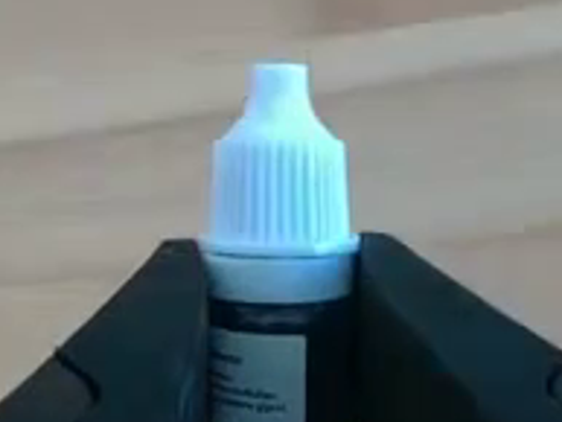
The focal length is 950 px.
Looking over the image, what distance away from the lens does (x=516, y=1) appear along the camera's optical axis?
0.188 m

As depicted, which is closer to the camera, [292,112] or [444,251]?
[292,112]

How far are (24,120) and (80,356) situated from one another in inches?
5.08

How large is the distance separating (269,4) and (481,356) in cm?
13.1

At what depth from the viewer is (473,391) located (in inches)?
2.82

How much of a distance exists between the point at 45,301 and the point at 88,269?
0.40 inches

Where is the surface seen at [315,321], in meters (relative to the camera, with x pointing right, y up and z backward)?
(0.003, -0.011, -0.096)

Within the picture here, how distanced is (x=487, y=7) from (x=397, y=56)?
0.80 inches

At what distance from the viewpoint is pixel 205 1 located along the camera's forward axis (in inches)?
7.81

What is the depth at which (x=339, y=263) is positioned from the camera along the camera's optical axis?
3.85 inches

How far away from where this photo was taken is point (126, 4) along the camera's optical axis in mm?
201

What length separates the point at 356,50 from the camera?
0.189 metres

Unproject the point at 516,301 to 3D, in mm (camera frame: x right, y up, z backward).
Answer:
(39, -15, -166)

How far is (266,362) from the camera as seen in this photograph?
0.313ft

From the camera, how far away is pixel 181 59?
0.194 meters

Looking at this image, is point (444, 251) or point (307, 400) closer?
point (307, 400)

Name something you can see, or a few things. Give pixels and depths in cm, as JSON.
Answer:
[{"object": "white cap", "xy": [278, 190], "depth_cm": 9.7}]
